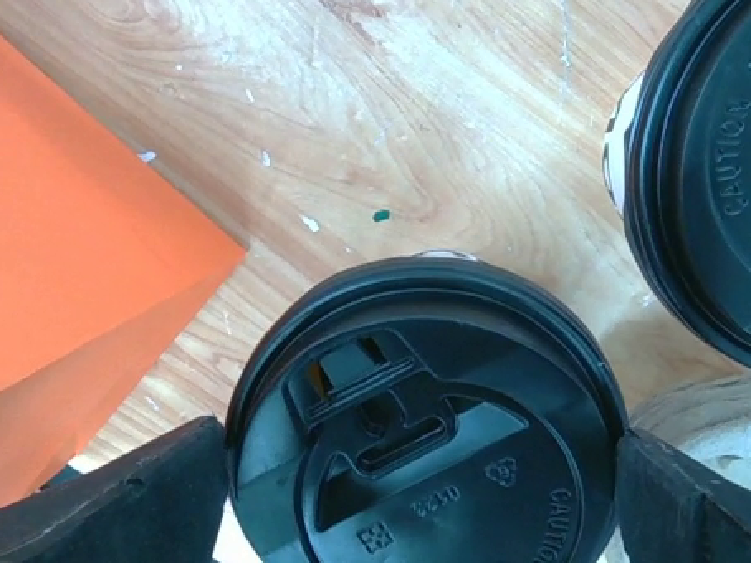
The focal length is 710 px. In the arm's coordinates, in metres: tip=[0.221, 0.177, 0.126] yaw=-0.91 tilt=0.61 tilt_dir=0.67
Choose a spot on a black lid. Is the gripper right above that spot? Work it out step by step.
Black lid: pixel (425, 411)
Where the gripper would land: (417, 436)
Error right in the picture ≈ 0.002 m
Error up in the picture ≈ 0.007 m
Picture right, in the arm's axes = (cos(yaw), sin(yaw)) = (cos(-0.91), sin(-0.91)) = (0.614, -0.790)
Picture up, in the arm's axes = (-sin(yaw), cos(yaw)) = (0.790, 0.614)
Move = error right × picture right + error up × picture up = 0.002 × (0.614, -0.790) + 0.007 × (0.790, 0.614) = (0.007, 0.003) m
New position = tip + move = (0.221, 0.177) + (0.007, 0.003) = (0.228, 0.180) m
Length of the move = √(0.007² + 0.003²) = 0.008 m
Lined up (within 0.02 m)? 0.008 < 0.02, so yes
